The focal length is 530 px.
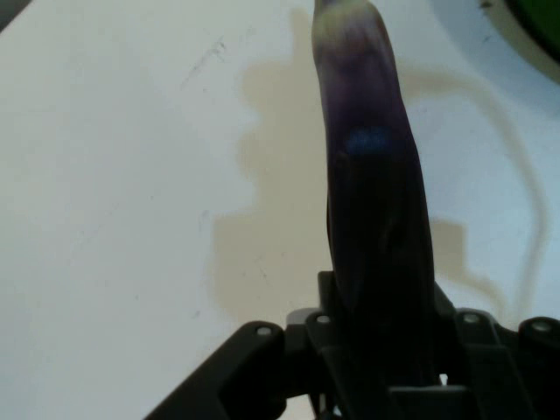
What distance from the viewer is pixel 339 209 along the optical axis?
156mm

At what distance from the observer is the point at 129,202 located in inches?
13.61

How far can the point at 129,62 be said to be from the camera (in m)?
0.339

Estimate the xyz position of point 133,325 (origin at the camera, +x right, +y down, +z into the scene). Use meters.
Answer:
(-0.097, 0.076, 0.351)

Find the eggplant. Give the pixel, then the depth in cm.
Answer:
(373, 174), 15.2 cm

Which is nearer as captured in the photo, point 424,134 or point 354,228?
point 354,228

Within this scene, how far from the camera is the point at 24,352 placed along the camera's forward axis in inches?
14.64

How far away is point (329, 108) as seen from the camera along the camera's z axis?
0.537ft

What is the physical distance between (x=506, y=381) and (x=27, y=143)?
0.344 m

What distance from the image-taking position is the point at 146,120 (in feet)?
1.112

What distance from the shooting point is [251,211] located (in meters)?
0.327

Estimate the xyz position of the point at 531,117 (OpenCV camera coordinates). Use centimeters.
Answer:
(13.4, -4.9, 28.5)

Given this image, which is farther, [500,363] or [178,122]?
[178,122]

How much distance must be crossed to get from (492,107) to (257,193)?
14.1cm

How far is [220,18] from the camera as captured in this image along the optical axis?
12.74 inches

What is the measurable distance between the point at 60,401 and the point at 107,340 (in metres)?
0.058

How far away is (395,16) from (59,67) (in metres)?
0.216

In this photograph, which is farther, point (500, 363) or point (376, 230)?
point (376, 230)
